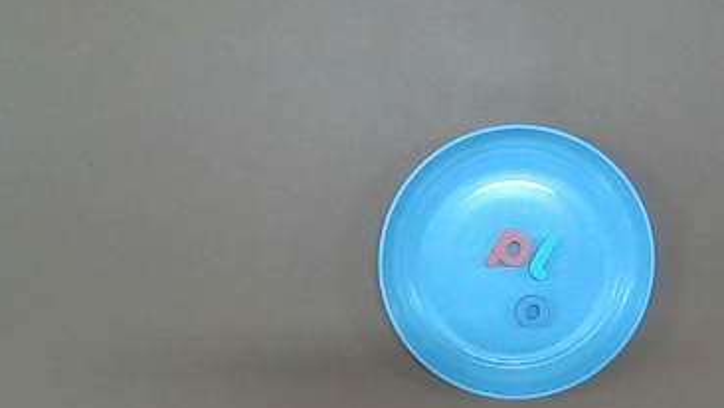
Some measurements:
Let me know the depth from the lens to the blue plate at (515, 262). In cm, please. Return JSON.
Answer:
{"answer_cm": 56.5}
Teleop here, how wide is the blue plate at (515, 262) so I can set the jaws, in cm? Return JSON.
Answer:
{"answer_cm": 19.6}
